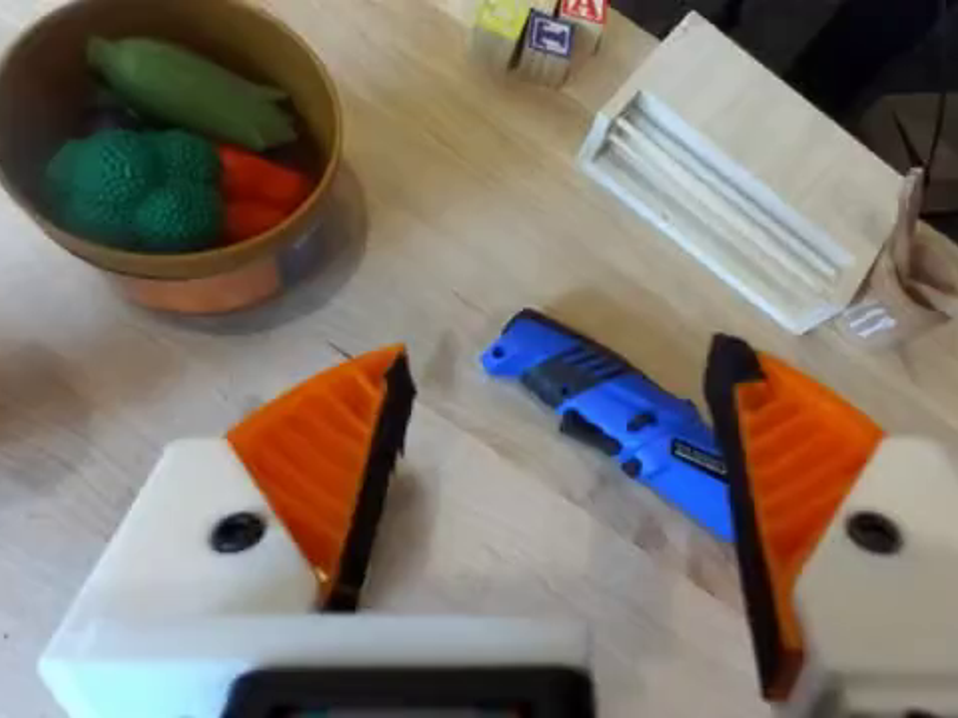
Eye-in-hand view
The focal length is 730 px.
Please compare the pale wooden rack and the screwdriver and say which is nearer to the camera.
The screwdriver is nearer the lens.
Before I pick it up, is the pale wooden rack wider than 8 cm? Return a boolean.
true
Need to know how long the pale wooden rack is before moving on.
20.0 cm, roughly.
